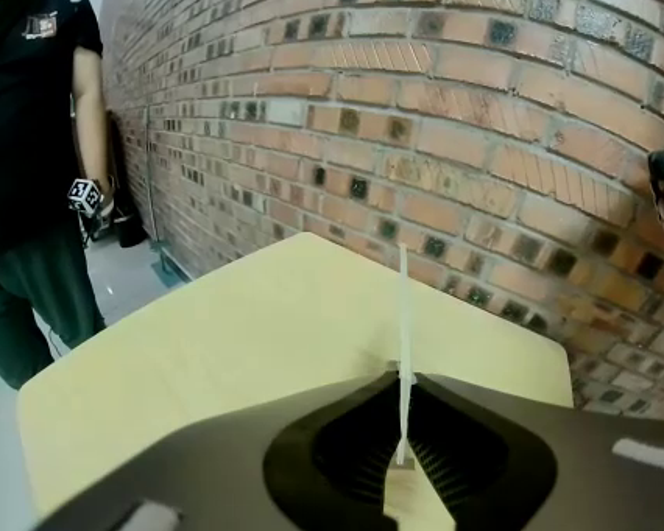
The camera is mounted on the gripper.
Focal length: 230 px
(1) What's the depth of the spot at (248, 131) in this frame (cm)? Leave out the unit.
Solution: 56.8
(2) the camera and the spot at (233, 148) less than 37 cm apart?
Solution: no
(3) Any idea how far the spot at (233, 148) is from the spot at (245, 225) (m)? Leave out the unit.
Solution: 0.228
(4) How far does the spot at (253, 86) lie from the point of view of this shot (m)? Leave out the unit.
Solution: 0.500
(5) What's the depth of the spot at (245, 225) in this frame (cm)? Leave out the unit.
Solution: 74.5
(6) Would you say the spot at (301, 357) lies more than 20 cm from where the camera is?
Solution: yes
